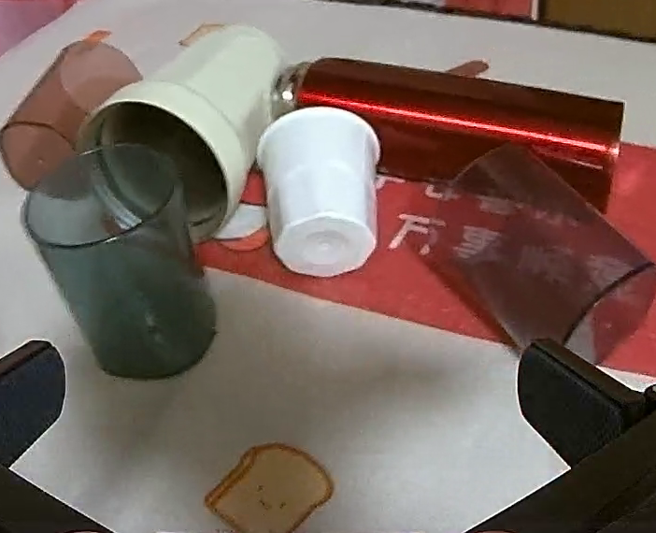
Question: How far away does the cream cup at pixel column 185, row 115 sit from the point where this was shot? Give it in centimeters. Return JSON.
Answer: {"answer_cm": 32.2}

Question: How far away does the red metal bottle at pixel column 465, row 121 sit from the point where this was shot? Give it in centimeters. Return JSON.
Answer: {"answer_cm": 35.6}

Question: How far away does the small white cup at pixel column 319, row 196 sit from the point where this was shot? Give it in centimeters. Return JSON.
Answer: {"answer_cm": 32.5}

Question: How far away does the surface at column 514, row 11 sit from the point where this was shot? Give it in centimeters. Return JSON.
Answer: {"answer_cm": 75.3}

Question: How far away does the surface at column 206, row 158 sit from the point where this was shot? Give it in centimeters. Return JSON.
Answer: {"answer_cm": 40.2}

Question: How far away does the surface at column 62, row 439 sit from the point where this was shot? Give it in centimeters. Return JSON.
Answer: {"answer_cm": 29.7}

